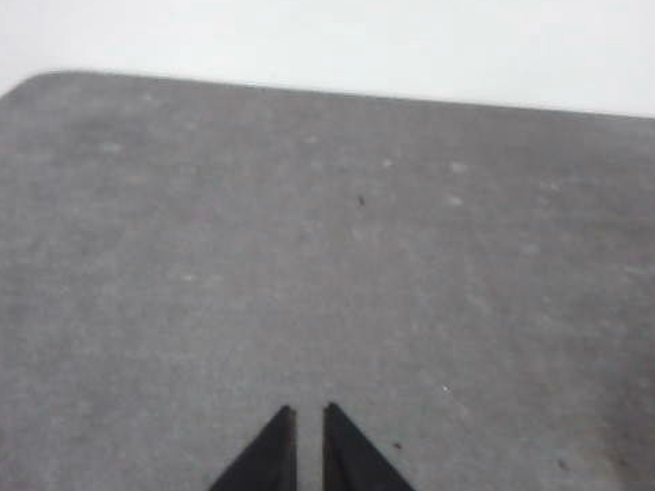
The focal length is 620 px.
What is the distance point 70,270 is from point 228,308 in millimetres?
100

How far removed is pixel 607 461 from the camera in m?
0.277

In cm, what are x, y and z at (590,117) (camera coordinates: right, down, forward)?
(29.8, -14.4, 72.3)

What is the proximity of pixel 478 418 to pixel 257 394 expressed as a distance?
4.14 inches

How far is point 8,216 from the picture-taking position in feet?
1.349

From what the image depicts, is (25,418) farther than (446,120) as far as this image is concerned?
No

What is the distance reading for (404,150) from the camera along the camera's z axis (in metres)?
0.586

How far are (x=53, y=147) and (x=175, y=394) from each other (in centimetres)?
31.6

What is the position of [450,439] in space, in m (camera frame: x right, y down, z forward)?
(0.056, 0.088, 0.279)

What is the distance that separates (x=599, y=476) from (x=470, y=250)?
0.629 ft

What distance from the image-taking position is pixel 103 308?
33.5 cm

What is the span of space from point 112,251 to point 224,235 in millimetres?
73

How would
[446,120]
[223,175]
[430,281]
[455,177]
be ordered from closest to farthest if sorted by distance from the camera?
1. [430,281]
2. [223,175]
3. [455,177]
4. [446,120]

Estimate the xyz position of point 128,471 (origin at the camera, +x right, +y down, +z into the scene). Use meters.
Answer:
(-0.080, 0.091, 0.246)

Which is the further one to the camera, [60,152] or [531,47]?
[531,47]

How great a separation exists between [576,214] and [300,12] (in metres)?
0.362

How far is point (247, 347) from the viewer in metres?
0.320

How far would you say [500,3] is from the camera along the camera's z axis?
2.213 feet

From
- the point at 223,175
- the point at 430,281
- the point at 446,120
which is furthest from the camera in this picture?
the point at 446,120

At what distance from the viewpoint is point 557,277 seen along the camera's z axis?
413mm

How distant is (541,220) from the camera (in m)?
0.485

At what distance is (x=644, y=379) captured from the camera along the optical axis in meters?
0.330

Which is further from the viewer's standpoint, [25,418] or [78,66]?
[78,66]
